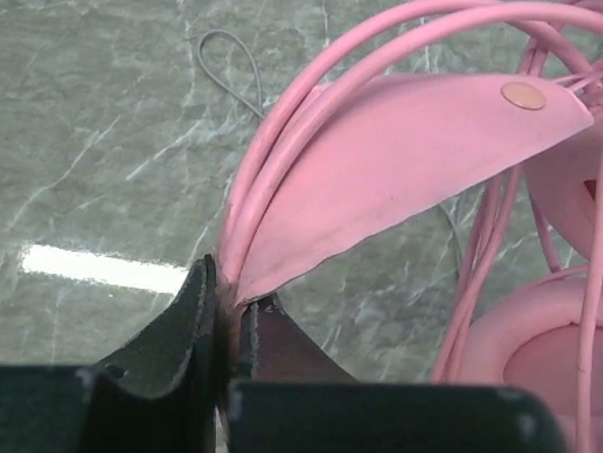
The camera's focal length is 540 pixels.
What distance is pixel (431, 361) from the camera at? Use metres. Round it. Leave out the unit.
0.46
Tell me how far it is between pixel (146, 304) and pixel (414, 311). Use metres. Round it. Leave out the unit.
0.22
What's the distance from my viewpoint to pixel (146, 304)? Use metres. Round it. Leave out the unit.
0.42
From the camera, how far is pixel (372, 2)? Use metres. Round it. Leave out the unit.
0.52
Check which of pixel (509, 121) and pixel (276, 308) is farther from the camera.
pixel (509, 121)
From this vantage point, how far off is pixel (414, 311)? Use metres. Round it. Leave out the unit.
0.46
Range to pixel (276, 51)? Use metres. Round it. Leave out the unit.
0.49
